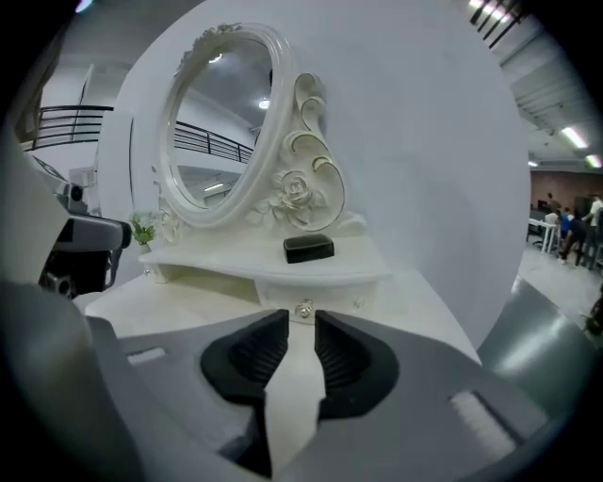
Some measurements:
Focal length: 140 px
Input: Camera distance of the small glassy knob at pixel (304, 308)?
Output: 18.5cm
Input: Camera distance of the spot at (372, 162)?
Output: 22.4cm
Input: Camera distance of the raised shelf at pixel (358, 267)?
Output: 15.7cm
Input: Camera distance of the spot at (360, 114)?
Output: 20.1cm
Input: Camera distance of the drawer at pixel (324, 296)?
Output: 16.9cm
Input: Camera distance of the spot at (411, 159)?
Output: 20.4cm
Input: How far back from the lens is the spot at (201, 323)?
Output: 19.9cm
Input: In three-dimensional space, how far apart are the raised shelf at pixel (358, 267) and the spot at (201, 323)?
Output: 27.3cm
